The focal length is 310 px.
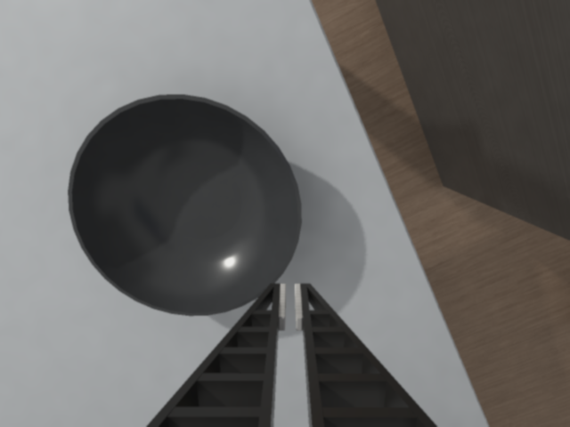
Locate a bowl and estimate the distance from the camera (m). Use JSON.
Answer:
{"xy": [184, 205], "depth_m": 0.281}

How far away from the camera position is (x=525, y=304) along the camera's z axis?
4.215ft

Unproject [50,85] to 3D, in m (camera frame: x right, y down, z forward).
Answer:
(-0.191, -0.104, 0.254)

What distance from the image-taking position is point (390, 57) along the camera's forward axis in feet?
3.29

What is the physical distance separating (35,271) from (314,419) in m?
0.34

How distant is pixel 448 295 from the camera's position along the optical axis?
1268mm

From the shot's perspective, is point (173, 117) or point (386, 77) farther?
point (386, 77)

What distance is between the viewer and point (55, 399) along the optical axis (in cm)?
35.1

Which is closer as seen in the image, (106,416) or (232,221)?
(232,221)

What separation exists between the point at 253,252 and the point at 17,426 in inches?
14.29

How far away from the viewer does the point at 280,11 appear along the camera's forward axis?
9.46 inches

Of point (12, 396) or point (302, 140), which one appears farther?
point (12, 396)

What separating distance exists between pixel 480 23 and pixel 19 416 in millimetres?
928

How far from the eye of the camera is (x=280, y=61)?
251 millimetres

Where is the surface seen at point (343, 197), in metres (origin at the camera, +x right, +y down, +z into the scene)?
(0.053, -0.014, 0.285)

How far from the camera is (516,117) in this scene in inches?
24.27

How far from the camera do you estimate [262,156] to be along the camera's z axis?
0.25 metres

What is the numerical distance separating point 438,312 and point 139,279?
293 mm
